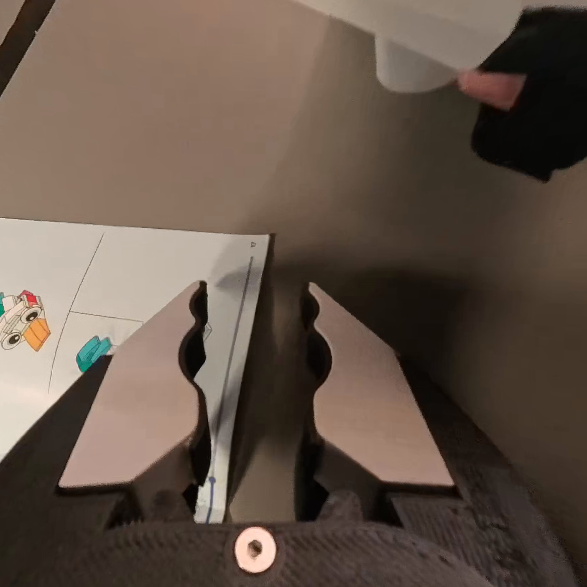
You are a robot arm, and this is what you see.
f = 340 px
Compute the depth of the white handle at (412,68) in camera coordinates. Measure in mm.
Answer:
102 millimetres
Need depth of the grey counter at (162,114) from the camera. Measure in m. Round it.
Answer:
0.19 metres
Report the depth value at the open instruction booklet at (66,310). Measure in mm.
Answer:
152 millimetres
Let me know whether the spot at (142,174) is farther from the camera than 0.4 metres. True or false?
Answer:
False
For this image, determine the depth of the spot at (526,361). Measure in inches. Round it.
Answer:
6 inches
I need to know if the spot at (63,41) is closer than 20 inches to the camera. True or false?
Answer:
True
